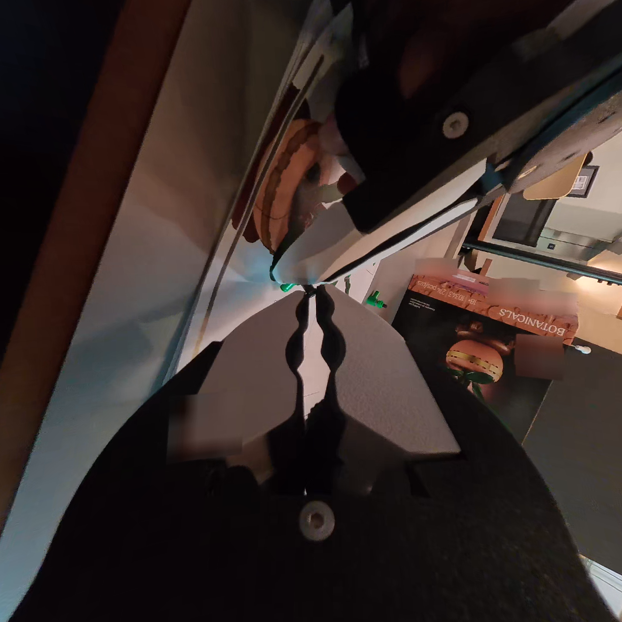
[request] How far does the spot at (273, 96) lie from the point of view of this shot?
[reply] 0.107 meters, roughly.
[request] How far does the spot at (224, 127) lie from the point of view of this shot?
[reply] 0.097 meters, roughly.
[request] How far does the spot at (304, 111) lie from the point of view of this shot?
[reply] 0.118 meters, roughly.
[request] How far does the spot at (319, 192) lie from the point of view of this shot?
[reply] 0.139 meters, roughly.
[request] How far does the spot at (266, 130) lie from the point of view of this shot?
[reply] 0.110 meters, roughly.
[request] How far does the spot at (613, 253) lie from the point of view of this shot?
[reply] 4.332 meters, roughly.
